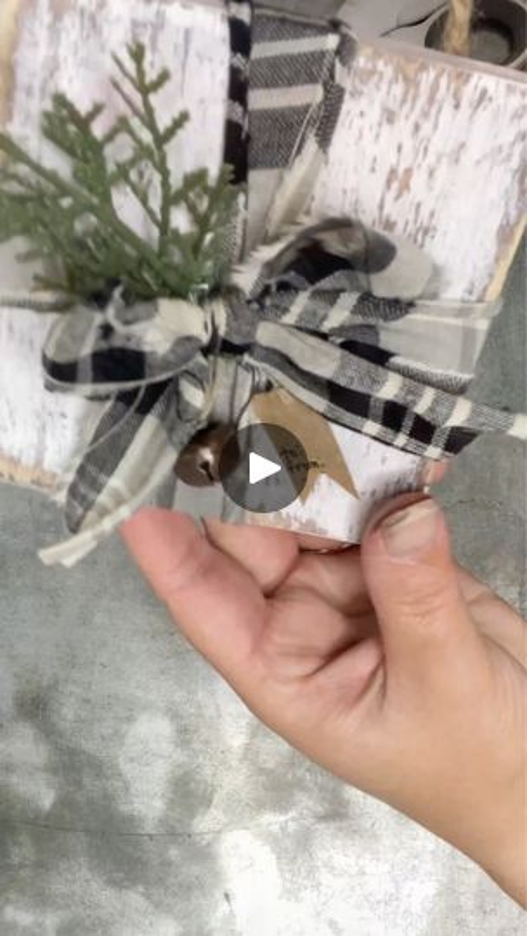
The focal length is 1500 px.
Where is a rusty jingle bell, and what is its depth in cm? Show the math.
Position in the image: (203, 456)
Edge pixels: (188, 484), (227, 425)
Span in pixels = √((227 − 188)² + (484 − 425)²) = 71 px
Actual span ≈ 1.7 cm
Distance = focal length × actual span / span in pixels = 1500 × 1.7 / 71 = 35.9 cm
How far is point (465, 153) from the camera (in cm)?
34.4
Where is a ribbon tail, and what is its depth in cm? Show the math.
Position in the image: (122, 467)
Edge pixels: (52, 564), (174, 387)
Span in pixels = √((174 − 52)² + (564 − 387)²) = 215 px
Actual span ≈ 5.1 cm
Distance = focal length × actual span / span in pixels = 1500 × 5.1 / 215 = 35.6 cm
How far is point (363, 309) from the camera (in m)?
0.35
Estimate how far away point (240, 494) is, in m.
0.38
